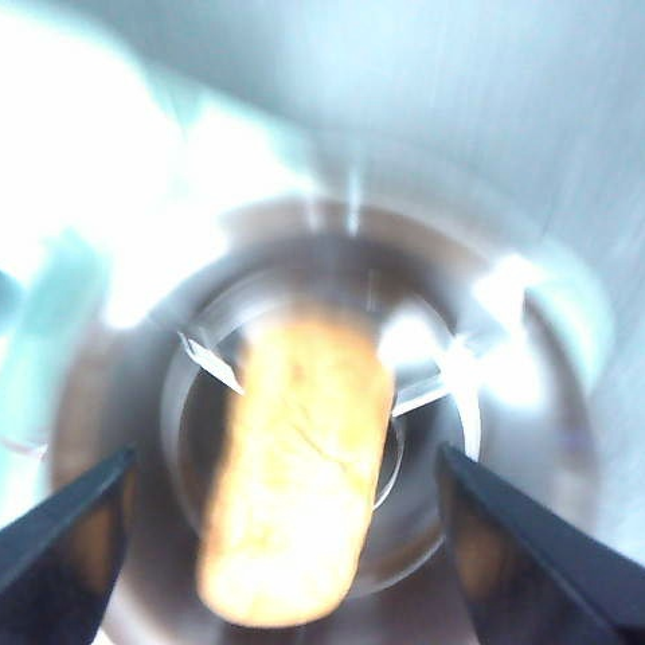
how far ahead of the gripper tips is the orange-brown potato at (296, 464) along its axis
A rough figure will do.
Around 0.04 m.

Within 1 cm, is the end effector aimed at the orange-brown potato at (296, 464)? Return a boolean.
False

